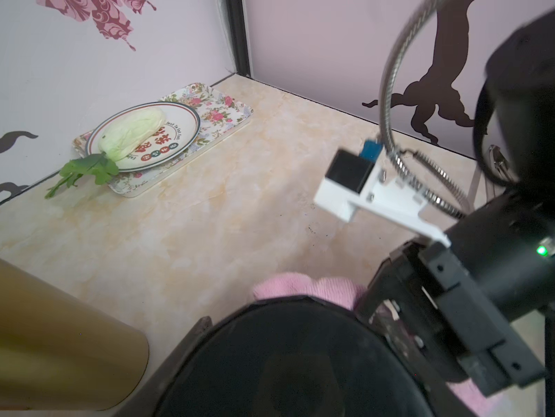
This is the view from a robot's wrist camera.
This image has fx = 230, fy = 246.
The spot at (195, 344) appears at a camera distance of 7 cm.
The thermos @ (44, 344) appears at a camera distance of 15 cm.
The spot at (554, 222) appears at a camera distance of 11 cm.
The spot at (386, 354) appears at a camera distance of 7 cm.
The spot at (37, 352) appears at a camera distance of 15 cm.
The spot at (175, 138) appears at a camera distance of 46 cm.
